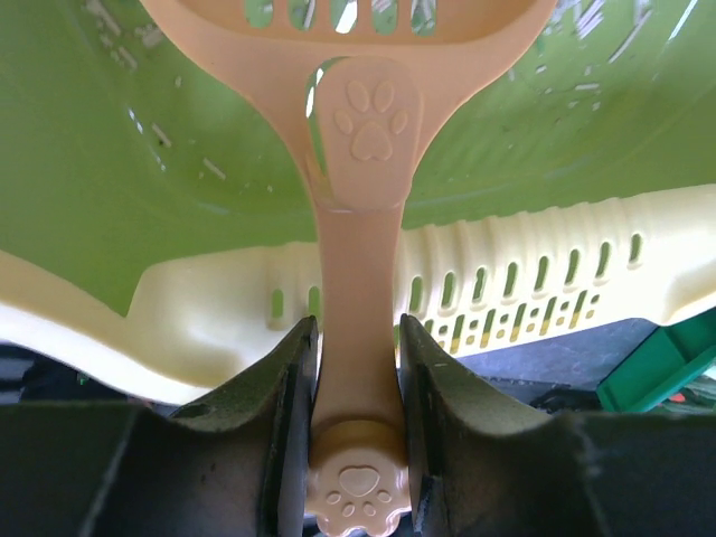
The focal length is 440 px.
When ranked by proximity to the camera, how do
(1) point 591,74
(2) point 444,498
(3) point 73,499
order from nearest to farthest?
(3) point 73,499 < (2) point 444,498 < (1) point 591,74

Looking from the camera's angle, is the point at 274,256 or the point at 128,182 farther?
the point at 128,182

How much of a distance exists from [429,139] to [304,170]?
0.030 m

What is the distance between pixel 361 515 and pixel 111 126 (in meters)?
0.160

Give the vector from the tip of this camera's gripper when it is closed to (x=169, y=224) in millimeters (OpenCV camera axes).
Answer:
(-83, -39, 41)

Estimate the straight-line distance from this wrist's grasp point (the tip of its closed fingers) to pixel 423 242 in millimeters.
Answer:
37

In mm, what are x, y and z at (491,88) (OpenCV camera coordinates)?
(55, -79, 191)

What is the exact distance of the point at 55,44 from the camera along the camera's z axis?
0.466 ft

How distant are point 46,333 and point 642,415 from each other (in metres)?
0.102

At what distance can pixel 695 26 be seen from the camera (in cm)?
17.8

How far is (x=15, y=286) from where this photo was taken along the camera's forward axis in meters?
0.077

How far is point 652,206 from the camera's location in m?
0.158

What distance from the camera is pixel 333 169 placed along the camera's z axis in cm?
10.0

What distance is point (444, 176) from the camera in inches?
8.93

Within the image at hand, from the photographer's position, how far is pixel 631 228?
15.9cm

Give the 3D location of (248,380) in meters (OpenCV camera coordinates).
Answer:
(-0.024, 0.023, 0.090)

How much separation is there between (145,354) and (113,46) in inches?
4.16

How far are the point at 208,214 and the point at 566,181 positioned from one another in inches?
7.32

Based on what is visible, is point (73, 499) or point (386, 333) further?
point (386, 333)

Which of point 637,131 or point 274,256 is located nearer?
point 274,256

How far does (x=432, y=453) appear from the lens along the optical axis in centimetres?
8.0

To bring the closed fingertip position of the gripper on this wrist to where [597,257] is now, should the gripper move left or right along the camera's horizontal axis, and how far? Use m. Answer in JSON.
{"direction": "right", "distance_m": 0.089}

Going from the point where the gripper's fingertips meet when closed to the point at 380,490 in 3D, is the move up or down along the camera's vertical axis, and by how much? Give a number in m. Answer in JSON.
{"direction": "down", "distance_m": 0.038}

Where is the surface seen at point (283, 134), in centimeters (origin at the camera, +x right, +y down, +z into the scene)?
(-1.9, -3.1, 10.2)

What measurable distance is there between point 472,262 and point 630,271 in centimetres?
6.5

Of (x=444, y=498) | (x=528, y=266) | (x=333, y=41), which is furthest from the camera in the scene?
(x=528, y=266)

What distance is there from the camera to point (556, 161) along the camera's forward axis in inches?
9.16
